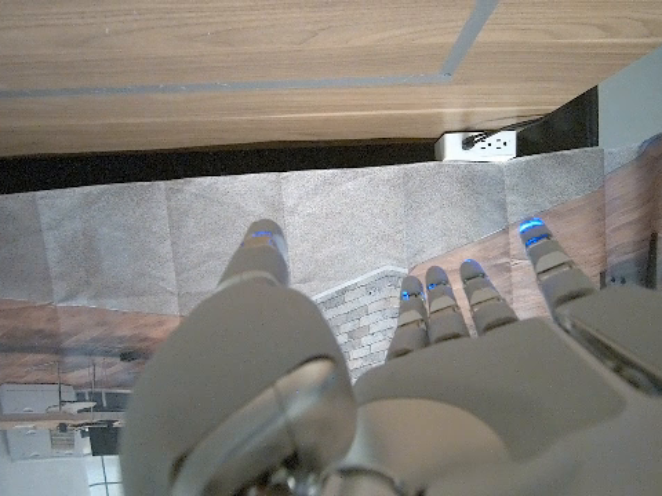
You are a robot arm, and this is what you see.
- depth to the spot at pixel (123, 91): 16.0 inches
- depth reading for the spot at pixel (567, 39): 11.4 inches
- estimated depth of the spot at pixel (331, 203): 23.4 inches
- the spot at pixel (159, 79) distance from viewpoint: 14.7 inches
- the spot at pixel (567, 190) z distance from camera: 22.9 inches
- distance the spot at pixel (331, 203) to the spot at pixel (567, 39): 15.8 inches
